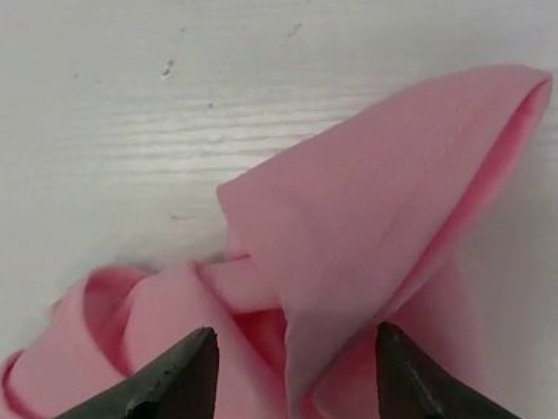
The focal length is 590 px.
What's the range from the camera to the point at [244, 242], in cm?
roughly 16.5 centimetres
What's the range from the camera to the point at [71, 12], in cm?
roughly 21.0 centimetres
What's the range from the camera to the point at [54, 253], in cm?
roughly 22.8 centimetres
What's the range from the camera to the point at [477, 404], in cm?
roughly 8.8 centimetres
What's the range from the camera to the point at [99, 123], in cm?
roughly 21.2 centimetres
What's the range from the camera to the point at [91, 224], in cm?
roughly 22.0 centimetres
